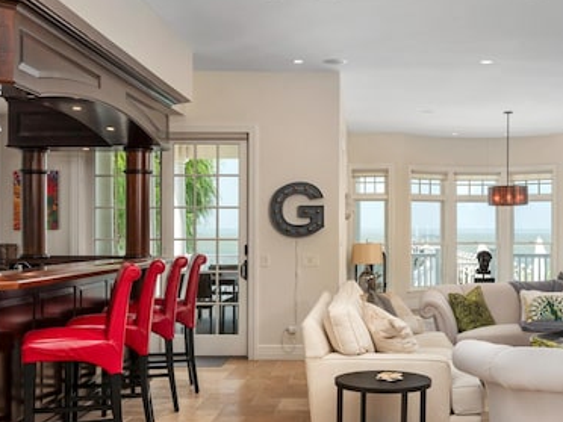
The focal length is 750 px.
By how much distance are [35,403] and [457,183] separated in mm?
8830

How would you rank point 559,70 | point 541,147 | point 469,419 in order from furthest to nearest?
point 541,147 → point 559,70 → point 469,419

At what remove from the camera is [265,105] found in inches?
296

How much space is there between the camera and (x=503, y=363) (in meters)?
3.13

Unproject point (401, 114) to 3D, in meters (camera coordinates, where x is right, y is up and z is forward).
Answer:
(1.57, 1.26, 9.74)

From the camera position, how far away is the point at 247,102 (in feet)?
24.7

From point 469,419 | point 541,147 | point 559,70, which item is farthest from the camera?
point 541,147

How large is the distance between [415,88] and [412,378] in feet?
16.3

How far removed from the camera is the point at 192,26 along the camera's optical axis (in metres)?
5.96

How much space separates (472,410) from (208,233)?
4.24 meters

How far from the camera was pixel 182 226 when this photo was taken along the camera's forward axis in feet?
25.3

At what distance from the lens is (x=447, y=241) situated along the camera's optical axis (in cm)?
1193

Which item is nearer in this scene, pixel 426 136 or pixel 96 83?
pixel 96 83

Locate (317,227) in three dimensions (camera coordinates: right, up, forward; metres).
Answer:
(0.35, -0.16, 7.34)

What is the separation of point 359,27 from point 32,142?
286 centimetres

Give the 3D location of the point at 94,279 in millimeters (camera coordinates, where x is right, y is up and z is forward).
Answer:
(-1310, -484, 5453)

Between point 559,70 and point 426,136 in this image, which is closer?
point 559,70

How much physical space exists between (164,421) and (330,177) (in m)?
3.13

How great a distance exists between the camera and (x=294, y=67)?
7.26 m

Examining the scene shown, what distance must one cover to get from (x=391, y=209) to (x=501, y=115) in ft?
8.25

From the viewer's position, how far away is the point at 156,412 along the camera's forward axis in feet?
17.7

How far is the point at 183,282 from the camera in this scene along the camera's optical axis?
7.97 meters

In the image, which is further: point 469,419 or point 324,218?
point 324,218
